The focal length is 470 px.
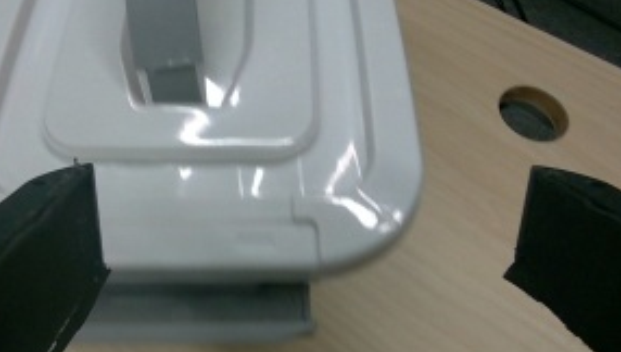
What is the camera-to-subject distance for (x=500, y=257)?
0.297m

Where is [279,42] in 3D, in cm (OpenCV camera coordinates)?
(-1.3, -5.4, 18.8)

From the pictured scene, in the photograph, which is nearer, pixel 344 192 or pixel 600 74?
pixel 344 192

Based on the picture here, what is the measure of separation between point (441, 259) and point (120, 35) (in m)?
0.217

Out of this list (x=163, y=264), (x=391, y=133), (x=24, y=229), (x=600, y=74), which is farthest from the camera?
(x=600, y=74)

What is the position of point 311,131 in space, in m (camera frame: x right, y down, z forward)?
(0.000, -0.016, 0.172)

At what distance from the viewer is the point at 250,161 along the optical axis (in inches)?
6.59

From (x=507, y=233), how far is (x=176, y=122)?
0.225 m

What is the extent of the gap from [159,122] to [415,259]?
183mm

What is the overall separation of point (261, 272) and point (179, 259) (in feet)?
0.085

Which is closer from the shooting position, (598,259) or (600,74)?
(598,259)

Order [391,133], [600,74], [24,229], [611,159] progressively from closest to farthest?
[24,229] < [391,133] < [611,159] < [600,74]

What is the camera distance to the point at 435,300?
28.0 cm

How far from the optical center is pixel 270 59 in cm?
18.4

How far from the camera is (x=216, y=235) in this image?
0.487 feet

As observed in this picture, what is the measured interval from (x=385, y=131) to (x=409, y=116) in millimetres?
12

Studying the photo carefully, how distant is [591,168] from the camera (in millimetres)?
335

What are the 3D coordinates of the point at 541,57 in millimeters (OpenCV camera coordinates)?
(179, -93, 380)

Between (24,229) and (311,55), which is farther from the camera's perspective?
(311,55)

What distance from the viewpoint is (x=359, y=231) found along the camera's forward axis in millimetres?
152

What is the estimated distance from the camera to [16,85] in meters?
0.172

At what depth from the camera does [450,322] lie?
0.276m
